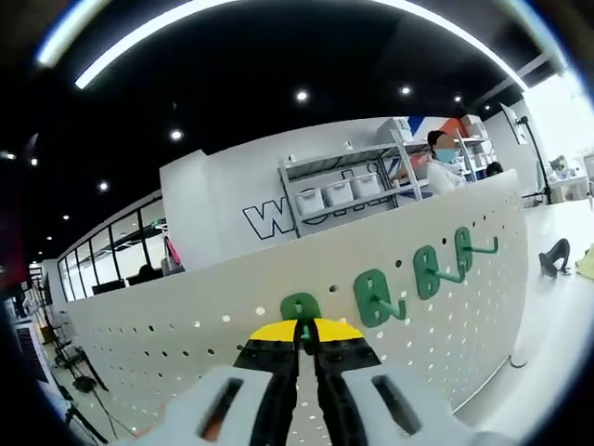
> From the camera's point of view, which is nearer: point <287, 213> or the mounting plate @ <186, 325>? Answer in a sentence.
Measured from the camera, the closer of point <287, 213> and the mounting plate @ <186, 325> is the mounting plate @ <186, 325>.
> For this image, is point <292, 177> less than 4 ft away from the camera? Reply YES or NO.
NO
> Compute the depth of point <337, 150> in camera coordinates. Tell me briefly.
From the lens, point <337, 150> is about 8.8 ft away.
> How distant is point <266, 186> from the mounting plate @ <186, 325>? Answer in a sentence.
The straight-line distance between the mounting plate @ <186, 325> and point <266, 186> is 8.3 ft.
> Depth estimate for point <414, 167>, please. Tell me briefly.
Measured from the camera, point <414, 167> is 8.4 ft away.
